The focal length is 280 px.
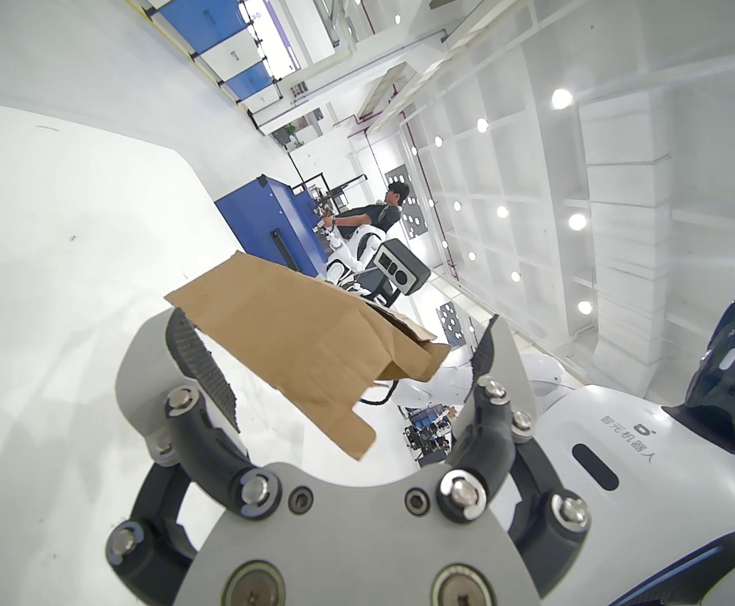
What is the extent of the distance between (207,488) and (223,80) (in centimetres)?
635.6

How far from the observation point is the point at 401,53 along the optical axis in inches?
169.49

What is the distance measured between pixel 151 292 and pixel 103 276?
0.194ft

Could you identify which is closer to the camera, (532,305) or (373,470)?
(373,470)

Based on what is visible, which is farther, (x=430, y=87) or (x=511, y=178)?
(x=430, y=87)

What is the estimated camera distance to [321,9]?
4737 mm

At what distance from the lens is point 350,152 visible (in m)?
6.447

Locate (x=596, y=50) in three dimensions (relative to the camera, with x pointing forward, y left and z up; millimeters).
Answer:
(2299, -2280, 2485)

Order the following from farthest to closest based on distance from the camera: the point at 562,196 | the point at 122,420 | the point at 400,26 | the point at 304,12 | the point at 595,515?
the point at 304,12, the point at 400,26, the point at 562,196, the point at 595,515, the point at 122,420

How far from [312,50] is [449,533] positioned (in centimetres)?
703.6

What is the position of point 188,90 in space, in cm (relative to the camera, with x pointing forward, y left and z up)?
(312.0, 204.1, 265.7)

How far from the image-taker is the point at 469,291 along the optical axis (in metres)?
7.141

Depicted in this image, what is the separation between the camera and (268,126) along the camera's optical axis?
5.439m

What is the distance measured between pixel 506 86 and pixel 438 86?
5.854 ft

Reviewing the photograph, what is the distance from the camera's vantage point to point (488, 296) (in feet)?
21.754

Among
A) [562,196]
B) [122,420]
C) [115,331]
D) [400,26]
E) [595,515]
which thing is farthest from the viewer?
[400,26]

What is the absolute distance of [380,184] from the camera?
675.0cm

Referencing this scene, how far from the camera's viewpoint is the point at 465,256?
267.68 inches

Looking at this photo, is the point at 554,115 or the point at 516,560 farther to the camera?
the point at 554,115

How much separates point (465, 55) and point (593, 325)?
4.759m

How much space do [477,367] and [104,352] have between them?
0.309 metres

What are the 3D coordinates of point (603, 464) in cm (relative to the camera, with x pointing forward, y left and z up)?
(33.6, -32.4, -20.3)

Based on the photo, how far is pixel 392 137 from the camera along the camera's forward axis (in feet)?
21.440
